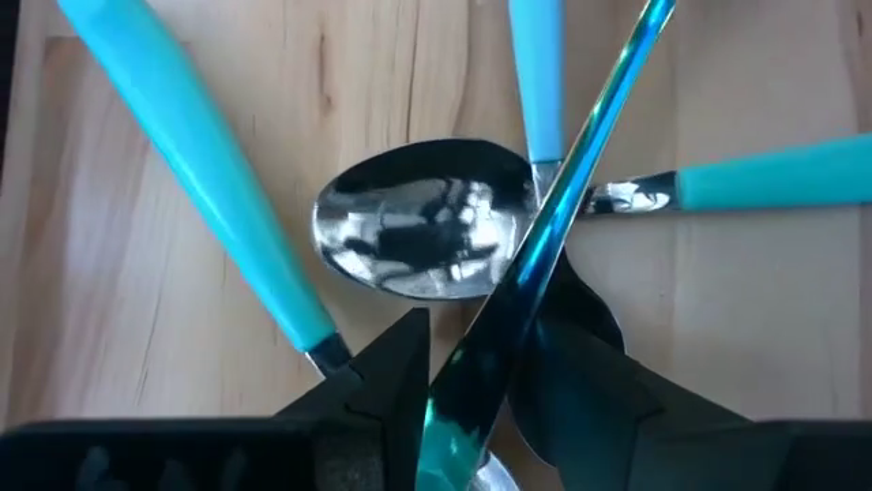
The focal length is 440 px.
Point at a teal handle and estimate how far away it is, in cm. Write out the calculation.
Position in the image: (131, 42)
Opposite edges: (179, 179), (235, 140)
Apparent size = √((235 - 179)² + (179 - 140)²) = 68 px
Real size ≈ 1.4 cm
Distance = focal length · real size / apparent size = 440 · 1.4 / 68 = 9.1 cm
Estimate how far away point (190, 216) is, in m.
0.109
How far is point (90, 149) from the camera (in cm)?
11.1
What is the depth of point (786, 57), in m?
0.104
